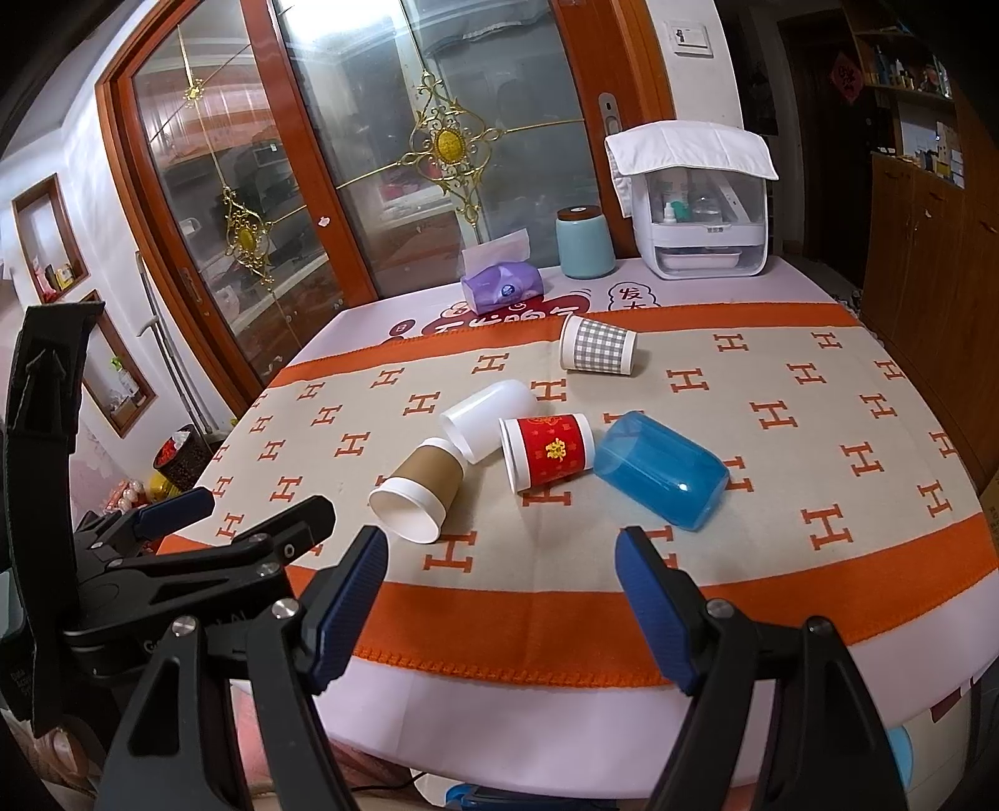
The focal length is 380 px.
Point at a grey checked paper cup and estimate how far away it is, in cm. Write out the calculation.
Location: (598, 354)
Endpoints: (559, 341), (633, 351)
Span in the image = √((633 − 559)² + (351 − 341)²) = 75 px
Physical span ≈ 8.7 cm
Distance from the camera = focal length × physical span / span in the image = 380 × 8.7 / 75 = 44.1 cm
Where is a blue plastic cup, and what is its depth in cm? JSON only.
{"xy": [662, 471], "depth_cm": 27.7}
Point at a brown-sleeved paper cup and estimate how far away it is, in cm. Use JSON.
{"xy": [417, 493], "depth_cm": 31.0}
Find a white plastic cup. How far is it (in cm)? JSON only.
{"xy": [487, 418], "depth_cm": 37.8}
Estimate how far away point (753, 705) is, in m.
0.17
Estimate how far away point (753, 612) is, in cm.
21.4
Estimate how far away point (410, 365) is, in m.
0.60
